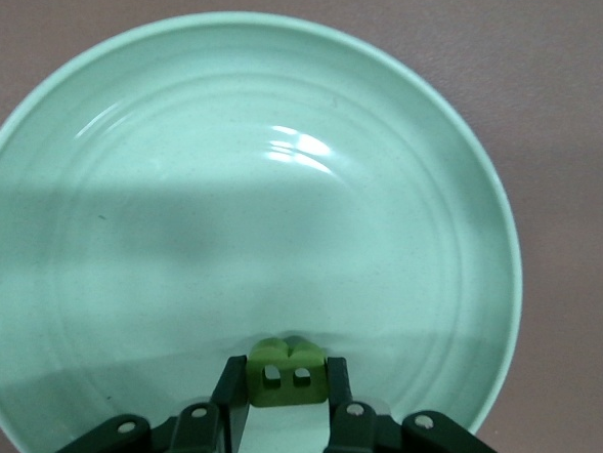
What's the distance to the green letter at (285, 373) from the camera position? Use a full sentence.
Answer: The green letter at (285, 373) lies at roughly 14 centimetres from the camera.
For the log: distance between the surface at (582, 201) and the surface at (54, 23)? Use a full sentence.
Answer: The segment joining the surface at (582, 201) and the surface at (54, 23) has a length of 21 centimetres.
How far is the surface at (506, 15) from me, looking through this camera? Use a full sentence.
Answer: Along the camera's viewing axis, the surface at (506, 15) is 15 centimetres out.
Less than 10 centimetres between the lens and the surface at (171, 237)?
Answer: No.
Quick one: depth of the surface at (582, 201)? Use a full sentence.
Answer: Looking through the camera, the surface at (582, 201) is about 16 centimetres away.
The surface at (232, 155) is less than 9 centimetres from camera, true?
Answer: No.
